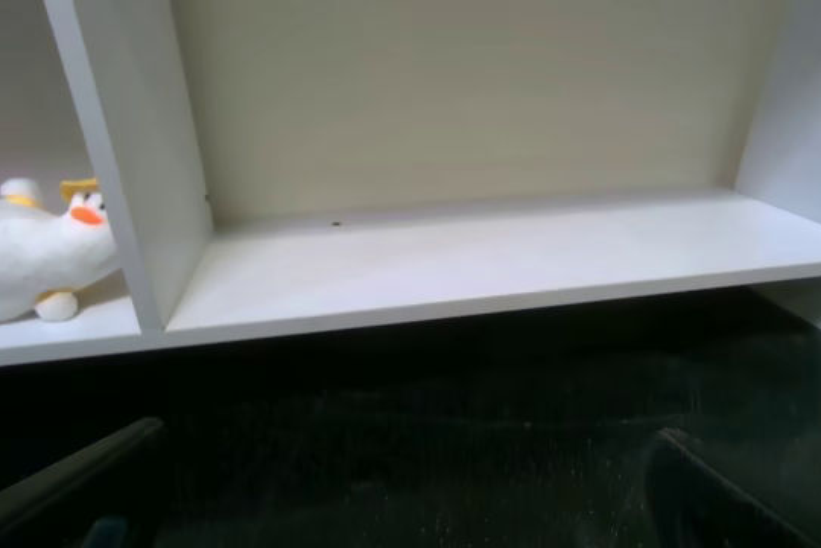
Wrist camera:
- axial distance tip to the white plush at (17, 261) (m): 0.179
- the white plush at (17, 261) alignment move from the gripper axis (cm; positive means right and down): [-23.0, 5.2]
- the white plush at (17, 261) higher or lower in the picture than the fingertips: higher
